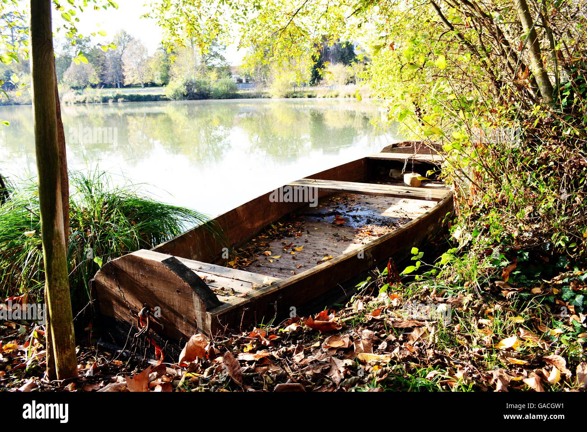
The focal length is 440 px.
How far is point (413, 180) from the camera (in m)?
6.750
